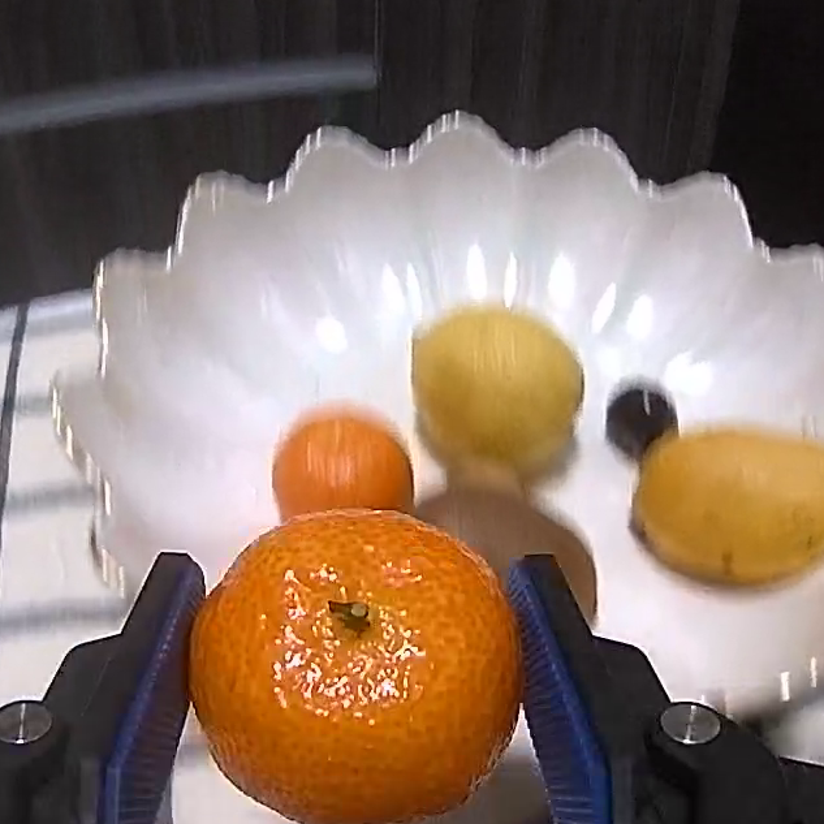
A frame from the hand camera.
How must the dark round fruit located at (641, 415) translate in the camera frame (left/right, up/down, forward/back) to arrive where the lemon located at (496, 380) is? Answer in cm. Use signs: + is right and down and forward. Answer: (-5.8, -1.3, -2.2)
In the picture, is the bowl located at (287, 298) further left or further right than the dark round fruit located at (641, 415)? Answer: left
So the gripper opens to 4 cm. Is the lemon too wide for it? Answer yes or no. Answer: Yes.
